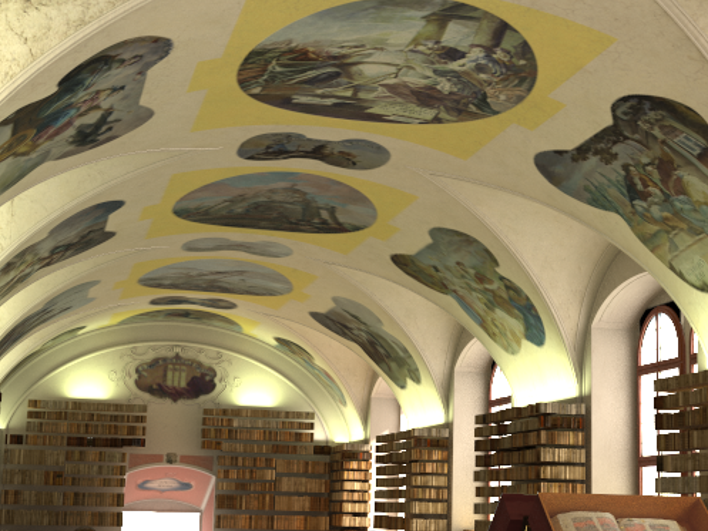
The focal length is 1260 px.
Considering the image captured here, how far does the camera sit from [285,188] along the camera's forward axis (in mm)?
22692

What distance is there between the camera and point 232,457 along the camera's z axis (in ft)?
124

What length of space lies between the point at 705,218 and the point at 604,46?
3498 millimetres

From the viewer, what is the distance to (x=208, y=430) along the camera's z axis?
124 feet

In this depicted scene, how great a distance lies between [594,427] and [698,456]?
5.59m

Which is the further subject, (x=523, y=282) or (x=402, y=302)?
(x=402, y=302)

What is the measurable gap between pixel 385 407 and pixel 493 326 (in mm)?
13013

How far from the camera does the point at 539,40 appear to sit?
49.0ft

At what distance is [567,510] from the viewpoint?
334 inches

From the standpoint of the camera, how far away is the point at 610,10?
1379 cm

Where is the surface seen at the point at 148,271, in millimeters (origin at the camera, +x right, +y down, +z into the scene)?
(-4816, 139, 29943)

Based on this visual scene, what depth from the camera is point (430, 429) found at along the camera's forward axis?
29.9 metres

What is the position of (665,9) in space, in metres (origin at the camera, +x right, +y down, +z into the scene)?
(3.32, -2.73, 13.39)

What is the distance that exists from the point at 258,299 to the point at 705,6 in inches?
857

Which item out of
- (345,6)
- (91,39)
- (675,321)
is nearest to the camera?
(91,39)

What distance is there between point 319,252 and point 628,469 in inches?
331

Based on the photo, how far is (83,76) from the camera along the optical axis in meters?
14.0

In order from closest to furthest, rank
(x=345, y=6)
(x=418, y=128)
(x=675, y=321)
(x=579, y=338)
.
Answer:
1. (x=345, y=6)
2. (x=418, y=128)
3. (x=675, y=321)
4. (x=579, y=338)

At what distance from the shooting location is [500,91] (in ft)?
54.6

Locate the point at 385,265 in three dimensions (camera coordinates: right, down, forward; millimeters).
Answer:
(663, 3, 26492)

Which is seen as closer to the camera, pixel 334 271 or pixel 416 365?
pixel 334 271

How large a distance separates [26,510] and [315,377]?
9.46 meters

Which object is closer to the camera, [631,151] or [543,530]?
[543,530]
